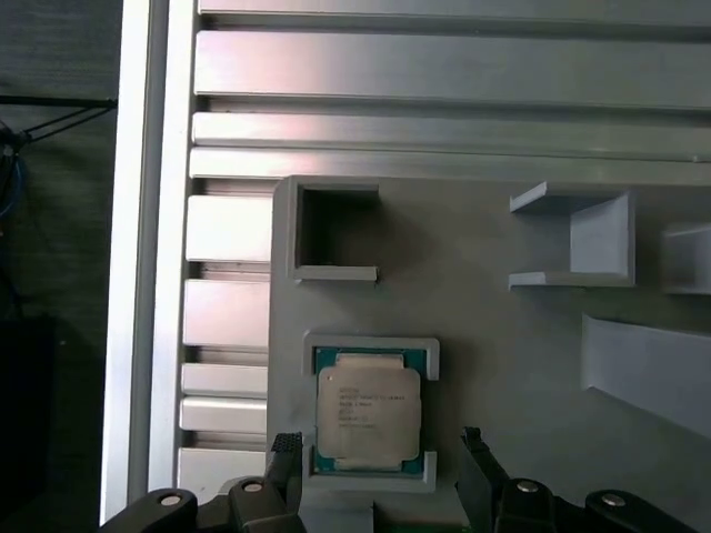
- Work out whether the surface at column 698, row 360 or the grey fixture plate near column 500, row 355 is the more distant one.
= grey fixture plate near column 500, row 355
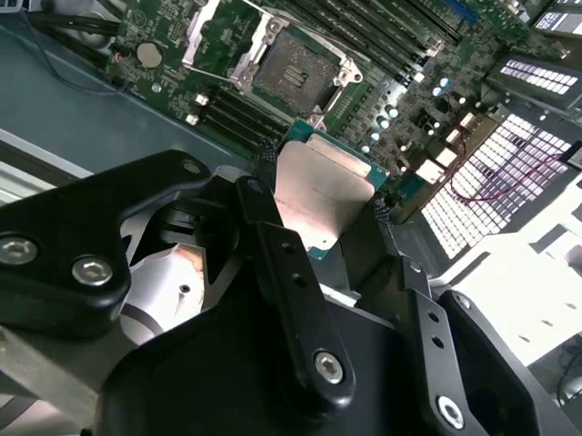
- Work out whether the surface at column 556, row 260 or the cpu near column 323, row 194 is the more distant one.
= surface at column 556, row 260
